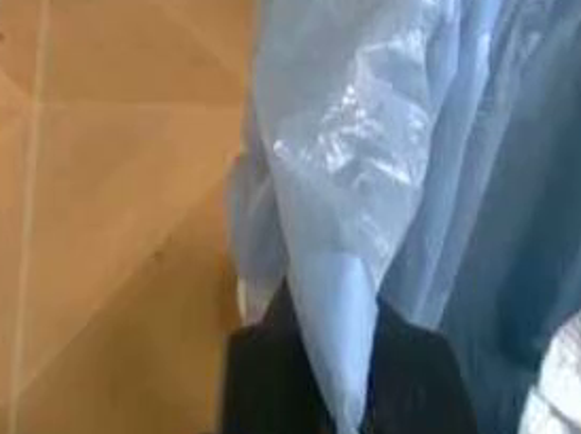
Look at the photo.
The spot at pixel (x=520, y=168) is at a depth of 0.21 metres.
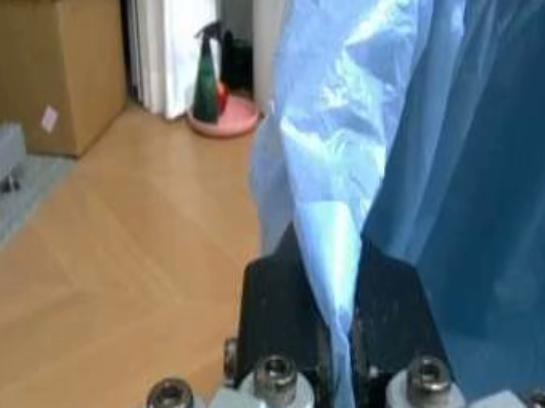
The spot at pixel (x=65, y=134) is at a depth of 1.37 metres.
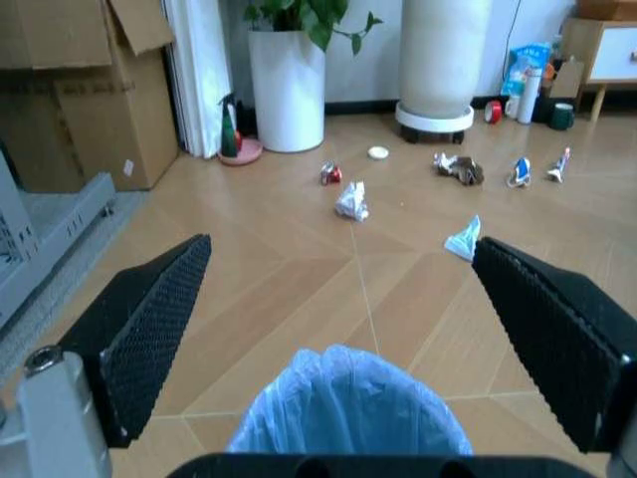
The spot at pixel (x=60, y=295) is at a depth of 0.89 metres.
